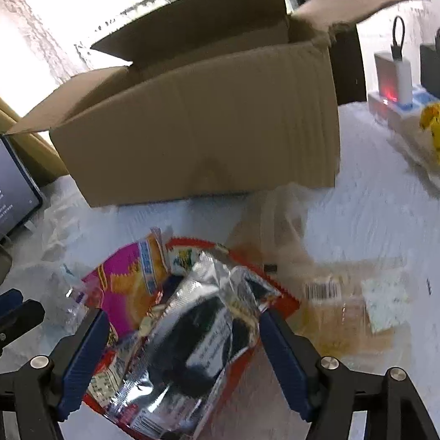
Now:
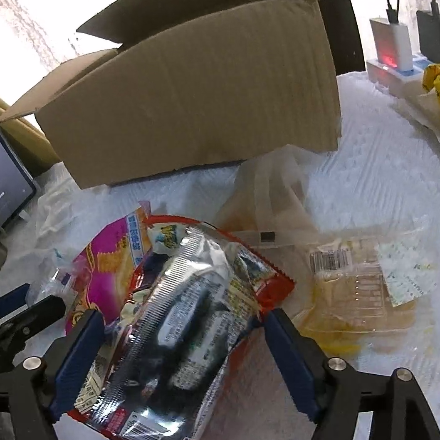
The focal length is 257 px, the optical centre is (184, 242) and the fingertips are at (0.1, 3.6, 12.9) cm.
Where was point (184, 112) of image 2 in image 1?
[196, 146]
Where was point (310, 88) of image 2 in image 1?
[314, 130]
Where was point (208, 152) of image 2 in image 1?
[215, 182]
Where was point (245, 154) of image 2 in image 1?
[250, 187]
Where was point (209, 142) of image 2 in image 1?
[216, 173]
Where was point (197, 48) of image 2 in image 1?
[213, 85]
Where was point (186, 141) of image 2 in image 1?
[195, 170]
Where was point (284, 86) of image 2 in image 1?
[291, 127]
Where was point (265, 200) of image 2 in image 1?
[269, 235]
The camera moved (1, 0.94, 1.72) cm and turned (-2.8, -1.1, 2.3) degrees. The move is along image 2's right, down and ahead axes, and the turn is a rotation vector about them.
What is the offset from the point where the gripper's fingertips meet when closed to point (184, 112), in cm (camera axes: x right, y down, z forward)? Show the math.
In image 1: (196, 146)
Lens distortion: too large to triangulate
Estimated depth ≈ 17.0 cm
Right of the camera ≈ 0.0 cm
Down from the camera ≈ -9.4 cm
From the fingertips = (right, down, depth) - fingertips = (0.0, -9.4, 17.0) - (0.1, 3.6, 12.9) = (-0.1, -13.0, 4.1) cm
If I closed now, would that point be between the fingertips? no
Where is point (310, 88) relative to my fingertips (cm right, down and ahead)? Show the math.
In image 1: (314, 130)
Lens distortion: too large to triangulate
Estimated depth ≈ 12.9 cm
Right of the camera ≈ 8.1 cm
Down from the camera ≈ -9.9 cm
From the fingertips = (right, down, depth) - fingertips = (8.1, -9.9, 12.9) - (0.1, 3.6, 12.9) = (8.0, -13.5, 0.0) cm
If I closed now, would that point be between the fingertips? no
